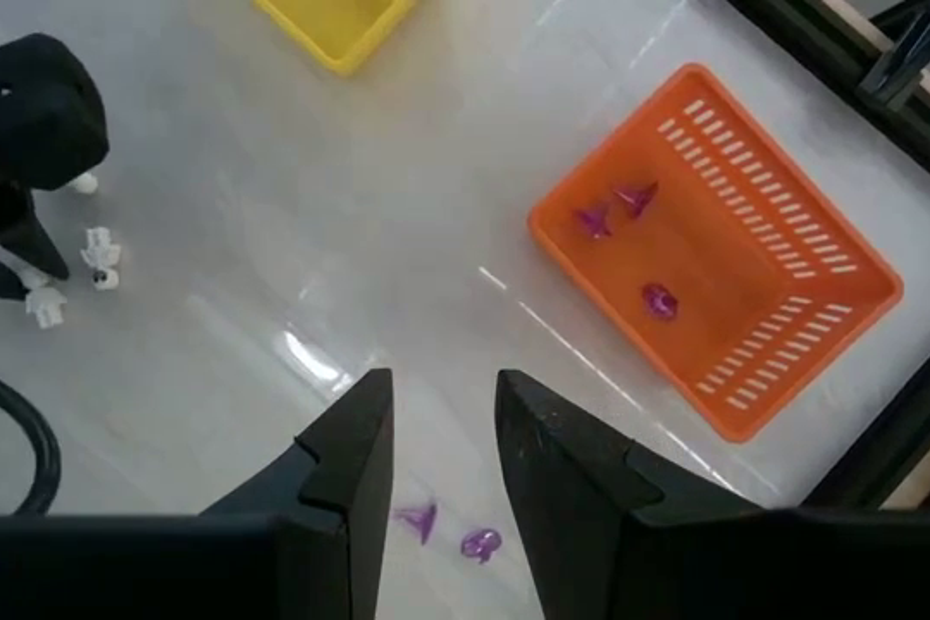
| the purple cone at 417,517 z distance from camera | 32.8 centimeters. |
| the purple cone at 417,517 vertical displacement from TCP boresight, wrist camera | 17.4 centimeters down. |
| end effector lateral offset to the orange basket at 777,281 | 20.3 centimeters to the right. |
| sideways move to the small purple trinket at 662,303 | 13.7 centimeters to the right. |
